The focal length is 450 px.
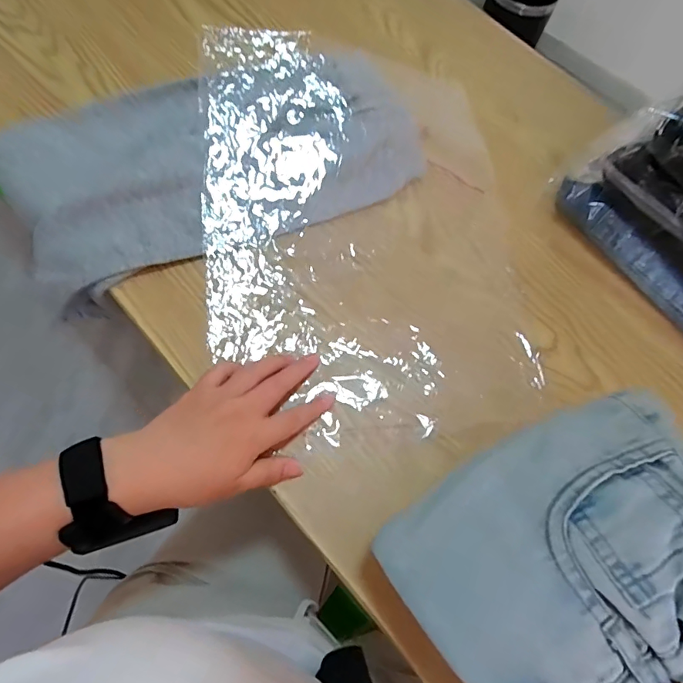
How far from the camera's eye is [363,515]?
346 millimetres

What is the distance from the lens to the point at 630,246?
0.433m

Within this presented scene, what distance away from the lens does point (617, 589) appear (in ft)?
0.719

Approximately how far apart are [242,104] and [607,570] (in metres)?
0.447

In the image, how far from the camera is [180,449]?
12.23 inches

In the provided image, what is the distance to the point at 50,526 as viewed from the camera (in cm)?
27.8

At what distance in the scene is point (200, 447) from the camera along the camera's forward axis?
12.48 inches

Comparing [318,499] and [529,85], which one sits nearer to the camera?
[318,499]

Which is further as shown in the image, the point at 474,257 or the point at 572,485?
the point at 474,257

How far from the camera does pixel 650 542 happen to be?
0.734 feet

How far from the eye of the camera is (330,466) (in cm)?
35.9

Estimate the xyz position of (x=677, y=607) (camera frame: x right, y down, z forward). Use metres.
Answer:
(0.161, 0.127, 0.215)

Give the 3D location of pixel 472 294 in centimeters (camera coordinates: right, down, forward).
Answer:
(12.3, -4.4, 42.4)

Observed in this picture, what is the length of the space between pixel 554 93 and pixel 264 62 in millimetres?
365

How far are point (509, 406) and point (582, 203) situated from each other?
8.76 inches

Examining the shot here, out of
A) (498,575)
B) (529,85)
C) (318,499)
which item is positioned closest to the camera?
(498,575)

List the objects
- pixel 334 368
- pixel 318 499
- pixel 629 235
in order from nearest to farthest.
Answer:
pixel 318 499, pixel 334 368, pixel 629 235

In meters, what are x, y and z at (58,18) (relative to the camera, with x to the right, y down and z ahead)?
(-0.328, -0.376, 0.524)

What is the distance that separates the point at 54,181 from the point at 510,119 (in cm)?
49.4

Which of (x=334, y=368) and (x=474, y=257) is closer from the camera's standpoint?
(x=334, y=368)

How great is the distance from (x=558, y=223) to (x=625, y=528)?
0.337 meters

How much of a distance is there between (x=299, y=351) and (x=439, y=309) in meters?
0.135

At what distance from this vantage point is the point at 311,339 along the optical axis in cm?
39.4
